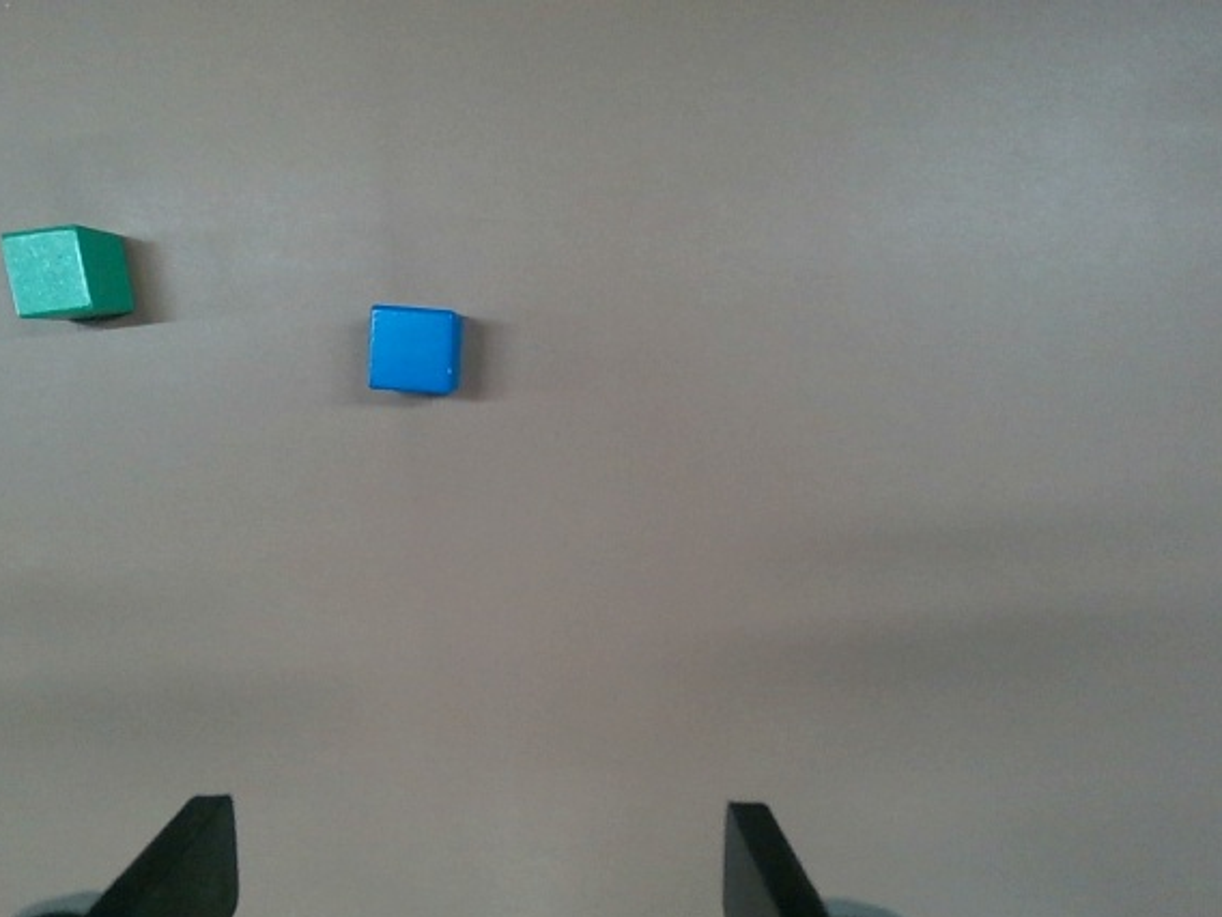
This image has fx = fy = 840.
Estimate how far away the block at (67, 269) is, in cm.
48.8
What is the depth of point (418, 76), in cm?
51.0
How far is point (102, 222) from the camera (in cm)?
53.6
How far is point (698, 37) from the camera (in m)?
0.498
